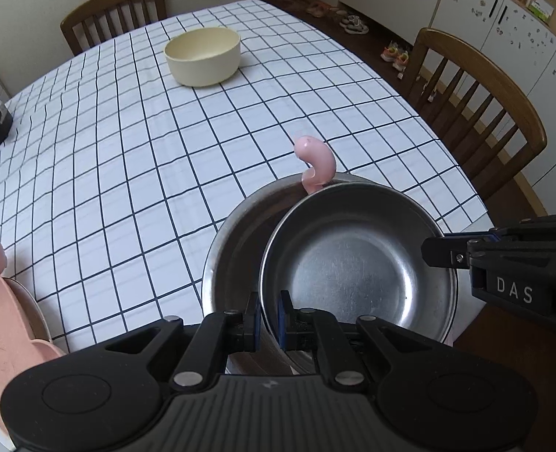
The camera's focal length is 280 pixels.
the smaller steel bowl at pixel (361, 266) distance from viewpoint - 179 millimeters
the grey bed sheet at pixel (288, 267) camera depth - Not visible
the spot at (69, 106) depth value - 338 millimeters
